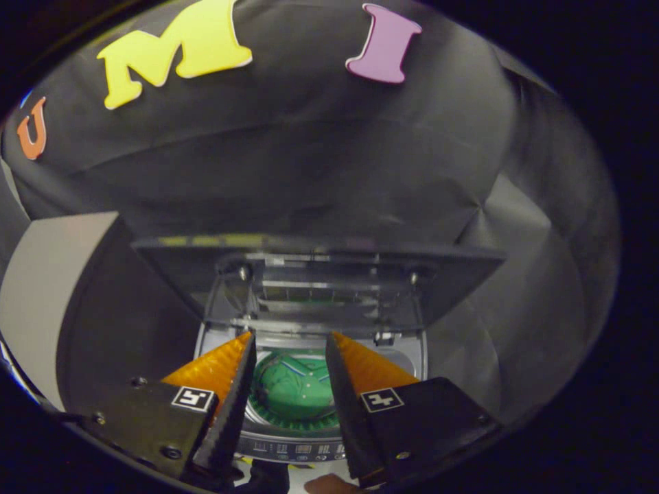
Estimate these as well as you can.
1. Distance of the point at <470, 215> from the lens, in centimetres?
About 51.1 centimetres from the camera.
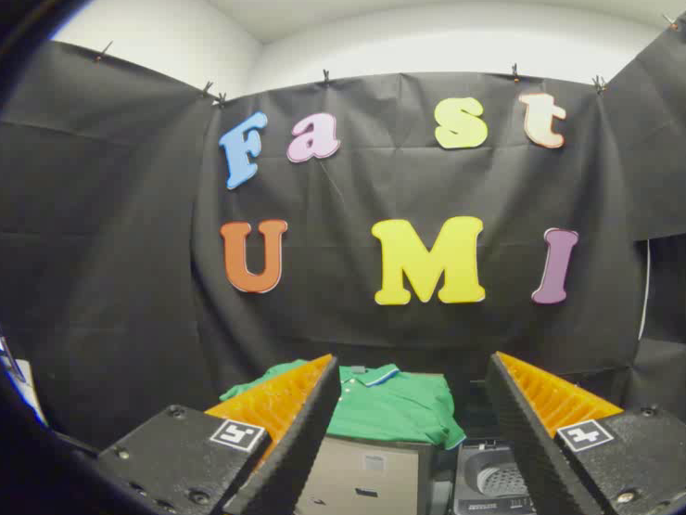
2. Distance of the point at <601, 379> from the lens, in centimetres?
About 66.7 centimetres from the camera.
